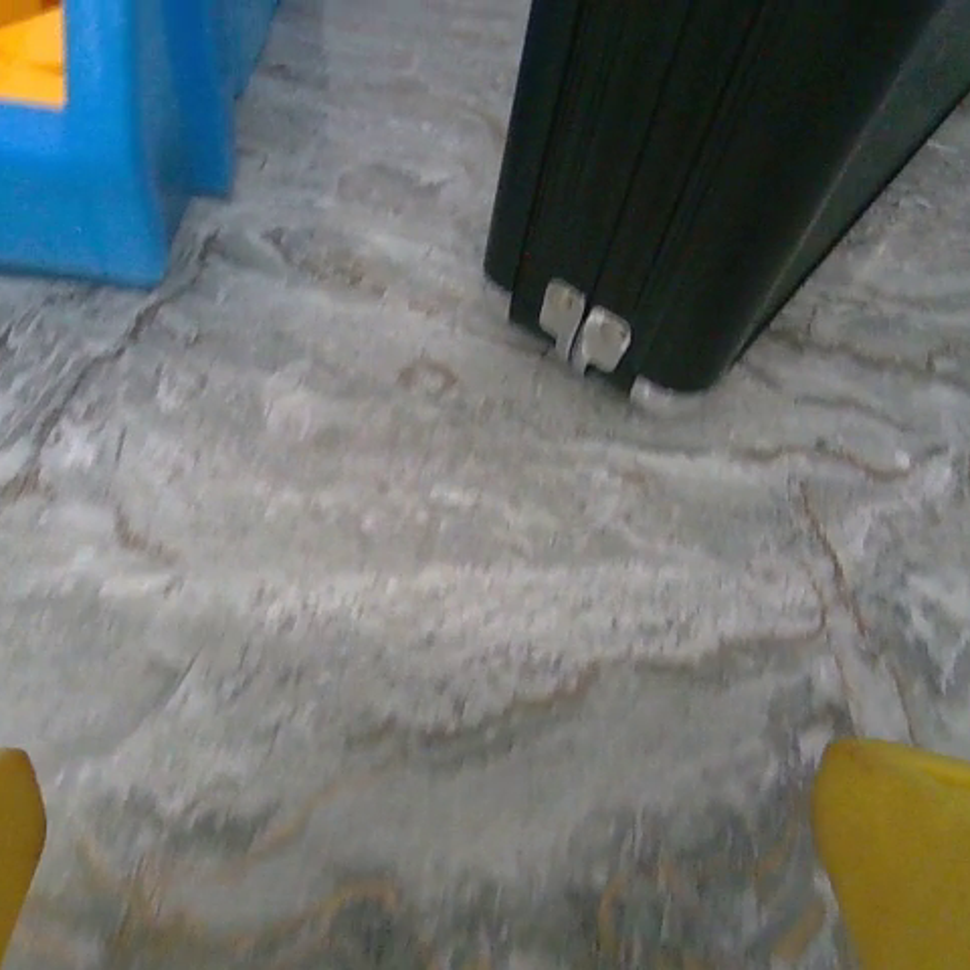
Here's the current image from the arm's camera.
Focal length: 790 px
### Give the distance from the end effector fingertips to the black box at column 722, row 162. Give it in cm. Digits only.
11.4

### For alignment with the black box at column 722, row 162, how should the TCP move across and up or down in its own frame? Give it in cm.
right 5.2, then up 6.5

